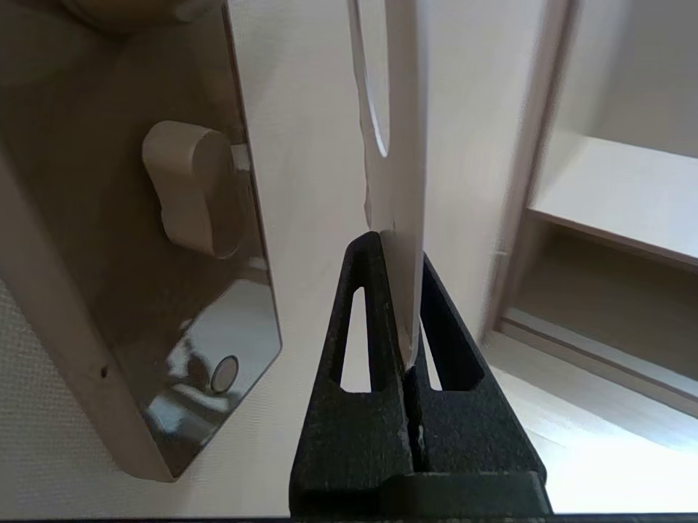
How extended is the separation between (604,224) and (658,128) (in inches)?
15.87

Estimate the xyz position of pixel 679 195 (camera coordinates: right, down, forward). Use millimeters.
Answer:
(791, -157, 1124)

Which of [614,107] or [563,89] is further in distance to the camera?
[614,107]

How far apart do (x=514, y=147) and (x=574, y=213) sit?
0.27 m

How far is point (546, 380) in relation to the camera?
120.0 cm

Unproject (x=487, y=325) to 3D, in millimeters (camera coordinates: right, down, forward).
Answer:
(372, 171, 1264)

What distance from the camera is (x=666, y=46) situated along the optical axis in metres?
1.13

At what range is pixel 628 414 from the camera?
44.51 inches

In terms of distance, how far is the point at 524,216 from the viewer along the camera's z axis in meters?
1.10

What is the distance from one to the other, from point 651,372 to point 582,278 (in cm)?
32.4

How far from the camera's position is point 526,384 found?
46.83 inches

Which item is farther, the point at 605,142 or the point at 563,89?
the point at 605,142

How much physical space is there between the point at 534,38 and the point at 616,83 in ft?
1.90

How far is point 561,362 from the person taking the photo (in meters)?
1.24

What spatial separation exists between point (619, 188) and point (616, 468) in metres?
0.66

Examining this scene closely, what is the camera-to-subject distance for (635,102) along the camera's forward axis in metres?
1.23

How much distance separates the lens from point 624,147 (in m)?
1.29

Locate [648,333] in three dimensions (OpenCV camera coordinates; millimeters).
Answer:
(796, 193, 1245)

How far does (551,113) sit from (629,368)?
67.0 centimetres

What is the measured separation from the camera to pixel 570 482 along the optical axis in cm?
101.6
